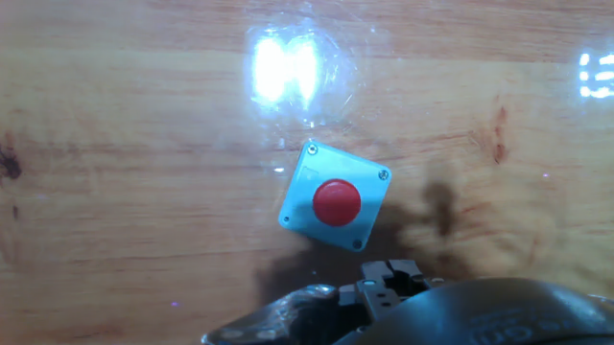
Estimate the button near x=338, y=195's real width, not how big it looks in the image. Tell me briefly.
34 millimetres, roughly.
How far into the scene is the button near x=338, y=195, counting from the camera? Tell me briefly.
Somewhere near 311 millimetres.
